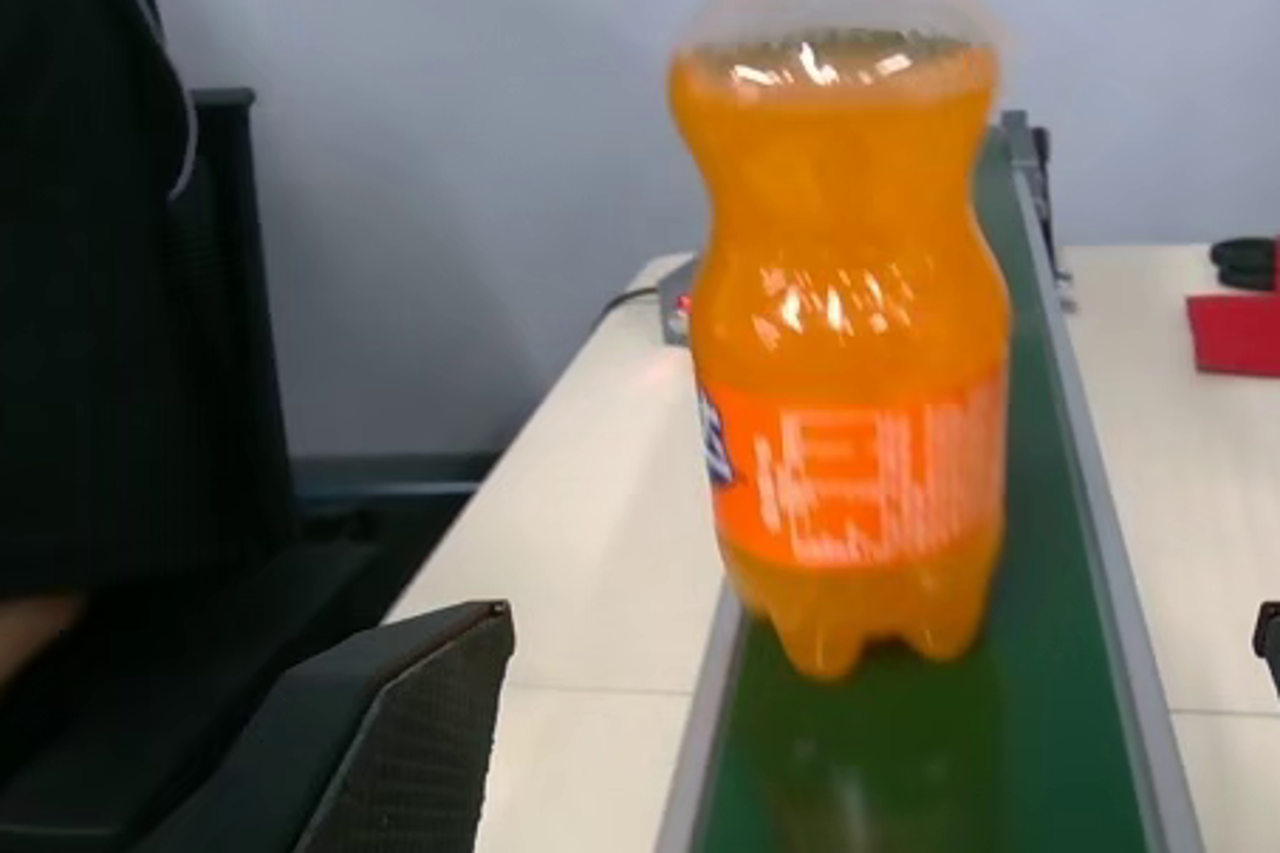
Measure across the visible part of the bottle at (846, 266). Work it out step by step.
True size ≈ 5.6 cm
Opposite edges: (698, 273), (992, 260)
Apparent size = √((992 − 698)² + (273 − 260)²) = 294 px
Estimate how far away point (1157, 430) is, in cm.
46.0
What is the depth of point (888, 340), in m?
0.200
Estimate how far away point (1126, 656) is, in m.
0.226
